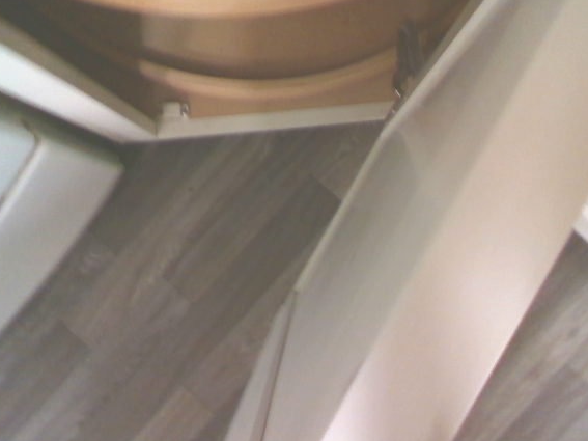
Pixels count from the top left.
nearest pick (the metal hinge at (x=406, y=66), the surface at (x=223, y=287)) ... metal hinge at (x=406, y=66)
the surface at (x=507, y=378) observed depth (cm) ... 88.8
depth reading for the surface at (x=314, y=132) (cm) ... 90.5
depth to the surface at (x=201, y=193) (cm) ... 91.2
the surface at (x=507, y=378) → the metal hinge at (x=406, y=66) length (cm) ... 46.4
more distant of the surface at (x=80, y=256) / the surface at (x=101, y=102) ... surface at (x=80, y=256)
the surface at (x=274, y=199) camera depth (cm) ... 90.8
